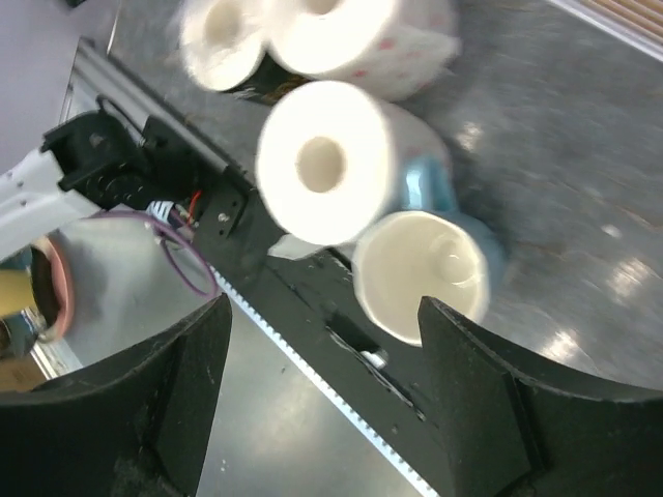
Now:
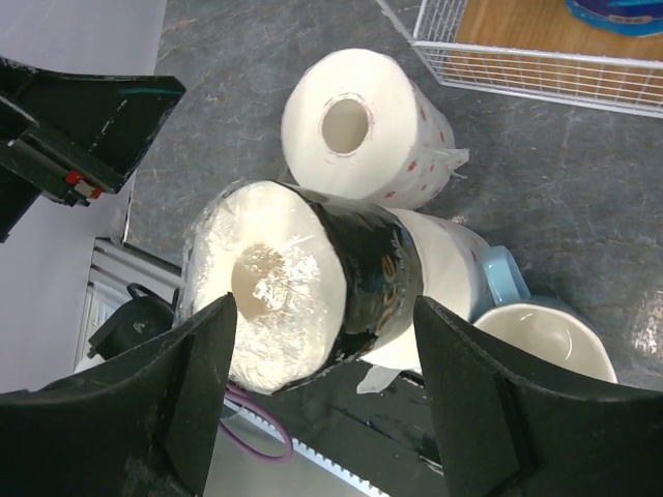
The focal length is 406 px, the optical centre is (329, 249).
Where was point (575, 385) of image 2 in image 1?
on the gripper
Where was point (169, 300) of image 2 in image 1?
[140, 126]
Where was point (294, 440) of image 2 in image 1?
[227, 284]
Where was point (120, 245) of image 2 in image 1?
[104, 55]
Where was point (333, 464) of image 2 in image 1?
[254, 313]
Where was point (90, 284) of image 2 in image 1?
[70, 87]
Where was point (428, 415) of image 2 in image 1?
[344, 295]
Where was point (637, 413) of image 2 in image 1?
on the gripper
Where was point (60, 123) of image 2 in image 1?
moved
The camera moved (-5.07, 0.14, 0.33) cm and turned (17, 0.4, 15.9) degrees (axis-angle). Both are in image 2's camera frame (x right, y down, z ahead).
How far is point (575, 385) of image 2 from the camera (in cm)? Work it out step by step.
Match in image 1: it moves with the camera, so can't triangulate
Estimated depth ≈ 7.0 cm
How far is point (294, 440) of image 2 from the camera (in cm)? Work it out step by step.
Match in image 1: (227, 284)
Lens distortion: small
Without the rotation = (227, 284) rotated by (-17, -0.4, -15.9) degrees = (248, 442)
Shift in x = 248 - 294 = -46 px
Pixels from centre = 248 - 329 = -81 px
Depth = (focal length × move right - pixels from centre × move ahead) / shift = (406 × (-5.07) - (-81) × 0.33) / (-46) = (-2058.42 - (-26.73)) / (-46) = -2031.69 / (-46) = 44.2 cm
